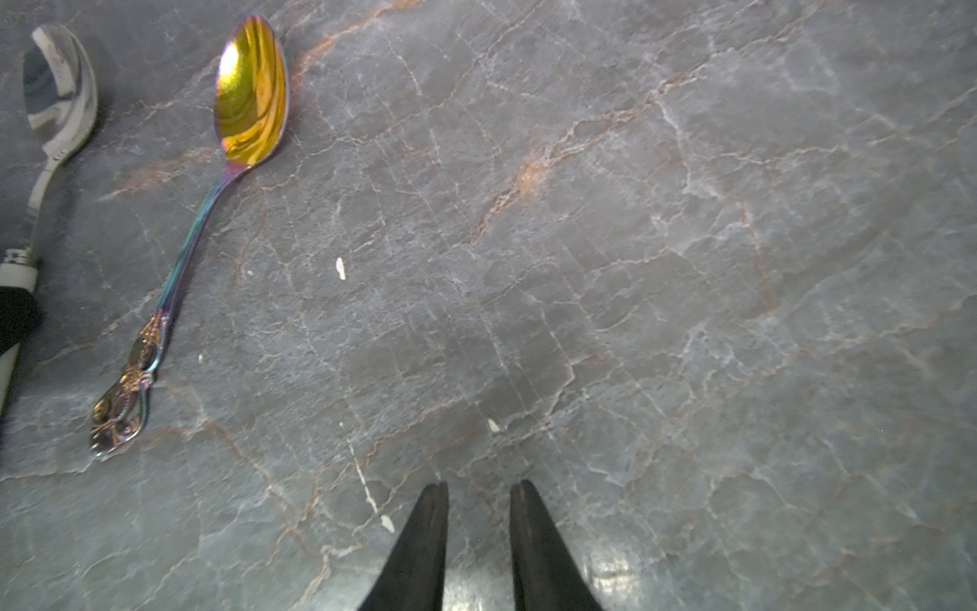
### To reach the spoon at (x=252, y=81), how far do I go left or right, up or down, forward or back? Answer in inches.
About 3.6 inches to the left, 4.0 inches up and 3.7 inches forward.

